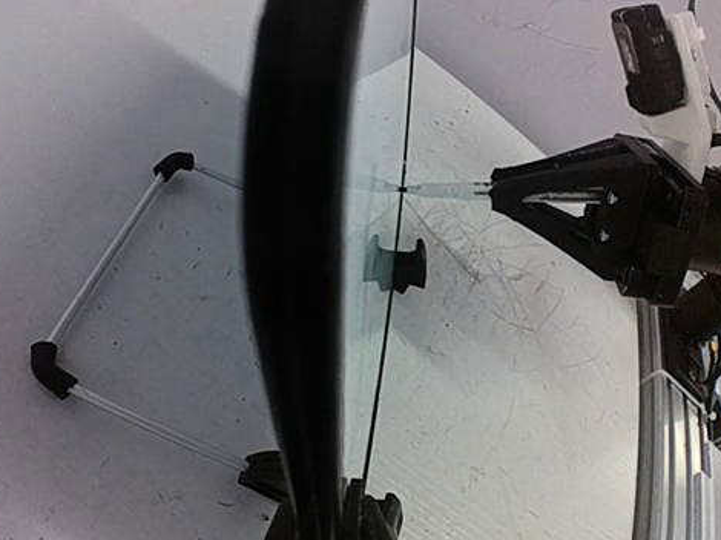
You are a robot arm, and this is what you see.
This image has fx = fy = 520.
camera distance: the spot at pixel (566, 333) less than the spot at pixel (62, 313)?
no
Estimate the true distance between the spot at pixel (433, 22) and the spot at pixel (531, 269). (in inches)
15.6
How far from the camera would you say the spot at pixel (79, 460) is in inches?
6.9
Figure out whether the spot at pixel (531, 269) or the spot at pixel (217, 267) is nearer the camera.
spot at pixel (217, 267)
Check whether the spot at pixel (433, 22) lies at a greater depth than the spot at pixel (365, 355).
yes
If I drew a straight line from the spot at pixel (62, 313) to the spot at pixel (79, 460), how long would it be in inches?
2.6
